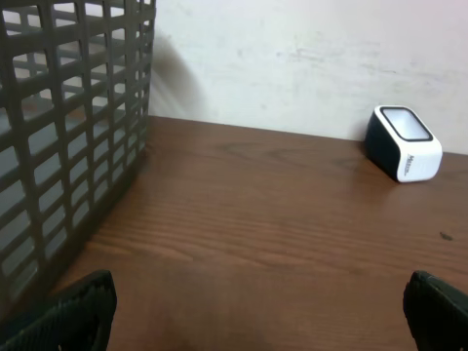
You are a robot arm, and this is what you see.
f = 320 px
Work out how far the white barcode scanner is from the camera's viewpoint. 48.0 cm
Tell me the width of the white barcode scanner in the real world. 13.8 cm
